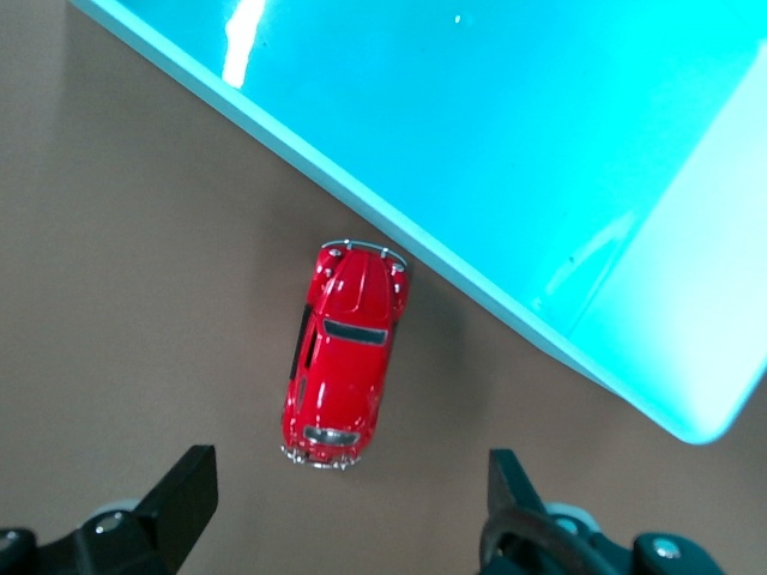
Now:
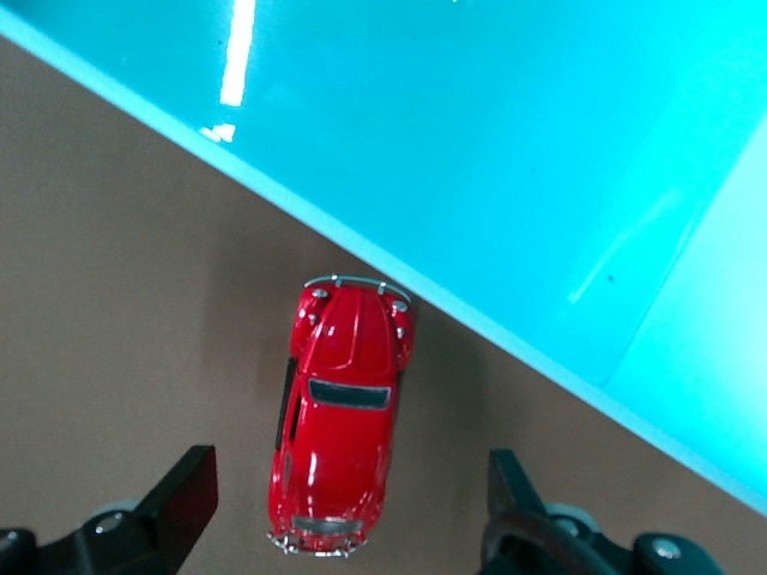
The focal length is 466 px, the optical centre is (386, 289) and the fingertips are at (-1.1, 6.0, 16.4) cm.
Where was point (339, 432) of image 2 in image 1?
[345, 361]
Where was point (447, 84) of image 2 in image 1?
[447, 88]
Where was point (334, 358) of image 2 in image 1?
[344, 304]
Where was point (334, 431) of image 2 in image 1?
[342, 361]
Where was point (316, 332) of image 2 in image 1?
[331, 283]
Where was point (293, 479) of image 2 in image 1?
[306, 399]
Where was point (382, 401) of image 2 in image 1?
[381, 340]
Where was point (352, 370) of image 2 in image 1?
[358, 314]
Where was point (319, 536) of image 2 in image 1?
[323, 446]
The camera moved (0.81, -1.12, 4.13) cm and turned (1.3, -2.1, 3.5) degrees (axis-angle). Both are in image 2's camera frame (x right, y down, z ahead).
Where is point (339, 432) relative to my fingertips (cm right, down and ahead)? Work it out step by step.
In image 1: (345, 361)
Lens distortion: small
Corrected for the turn = (345, 361) rotated by (-1.3, 2.1, -3.5) degrees = (367, 374)
Shift in y = 374 - 432 = -58 px
Pixels from centre = 374 - 289 = 85 px
Depth = (focal length * move down - pixels from centre * move ahead) / shift = (466 * (-1.12) - 85 * 4.13) / (-58) = (-521.92 - 351.05) / (-58) = -872.97 / (-58) = 15.1 cm
Right of the camera = (x - centre x) * depth / focal length = (339 - 386) * 15.1 / 466 = -1.5 cm
Down from the camera = (y - centre y) * depth / focal length = (432 - 289) * 15.1 / 466 = 4.6 cm
Offset = (right, down, depth) - fingertips = (-1.5, 4.6, 15.1) - (-1.1, 6.0, 16.4) = (-0.4, -1.4, -1.3) cm
Between the fingers? maybe
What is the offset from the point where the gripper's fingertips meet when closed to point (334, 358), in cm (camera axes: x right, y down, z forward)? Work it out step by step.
In image 1: (344, 304)
Lens distortion: small
Corrected for the turn = (344, 304) rotated by (-1.3, 2.1, -3.5) degrees = (362, 317)
Shift in y = 317 - 358 = -41 px
Pixels from centre = 317 - 289 = 28 px
Depth = (focal length * move down - pixels from centre * move ahead) / shift = (466 * (-1.12) - 28 * 4.13) / (-41) = (-521.92 - 115.64) / (-41) = -637.56 / (-41) = 15.6 cm
Right of the camera = (x - centre x) * depth / focal length = (334 - 386) * 15.6 / 466 = -1.7 cm
Down from the camera = (y - centre y) * depth / focal length = (358 - 289) * 15.6 / 466 = 2.3 cm
Offset = (right, down, depth) - fingertips = (-1.7, 2.3, 15.6) - (-1.1, 6.0, 16.4) = (-0.6, -3.7, -0.8) cm
Between the fingers? no
